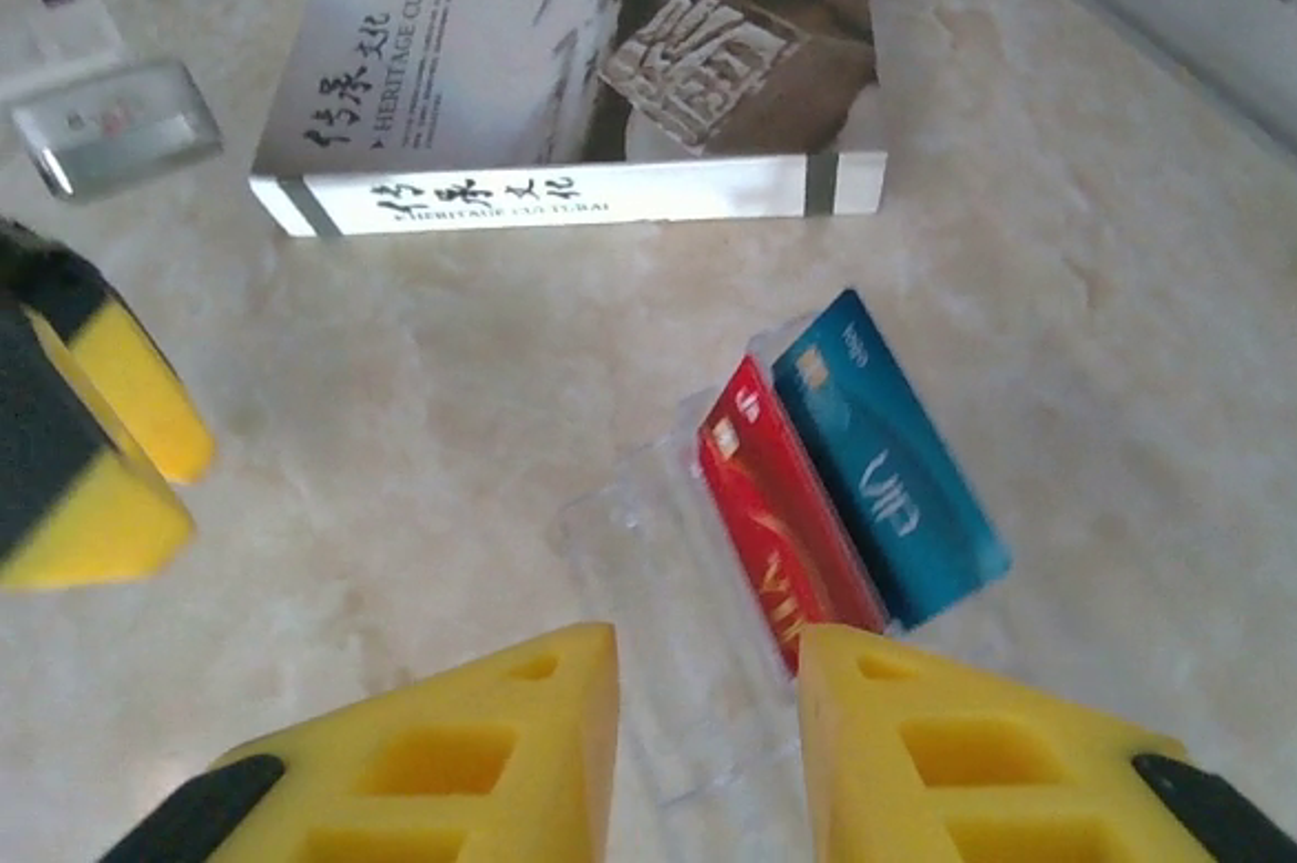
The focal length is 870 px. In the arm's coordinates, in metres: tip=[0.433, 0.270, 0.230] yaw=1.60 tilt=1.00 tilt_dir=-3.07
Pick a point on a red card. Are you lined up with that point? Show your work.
Red card: pixel (802, 563)
Where the gripper would land if it went straight down: (749, 799)
Error right in the picture ≈ 0.018 m
Error up in the picture ≈ 0.053 m
Picture right, in the arm's axes = (cos(yaw), sin(yaw)) = (cos(1.60), sin(1.60)) = (-0.029, 1.000)
Picture up, in the arm's axes = (-sin(yaw), cos(yaw)) = (-1.000, -0.029)
Move = error right × picture right + error up × picture up = 0.018 × (-0.029, 1.000) + 0.053 × (-1.000, -0.029) = (-0.054, 0.016) m
Goal = tip + move = (0.433, 0.270) + (-0.054, 0.016) = (0.379, 0.286) m
Distance to move = √((-0.054)² + 0.016²) = 0.056 m
Lined up (within 0.02 m)? 0.056 ≥ 0.02, so no
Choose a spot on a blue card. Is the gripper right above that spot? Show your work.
Blue card: pixel (919, 529)
Where the gripper would land if it went straight down: (749, 799)
Error right in the picture ≈ 0.047 m
Error up in the picture ≈ 0.056 m
Picture right, in the arm's axes = (cos(yaw), sin(yaw)) = (cos(1.60), sin(1.60)) = (-0.029, 1.000)
Picture up, in the arm's axes = (-sin(yaw), cos(yaw)) = (-1.000, -0.029)
Move = error right × picture right + error up × picture up = 0.047 × (-0.029, 1.000) + 0.056 × (-1.000, -0.029) = (-0.057, 0.045) m
Goal = tip + move = (0.433, 0.270) + (-0.057, 0.045) = (0.376, 0.315) m
Distance to move = √((-0.057)² + 0.045²) = 0.073 m
Lined up (within 0.02 m)? 0.073 ≥ 0.02, so no
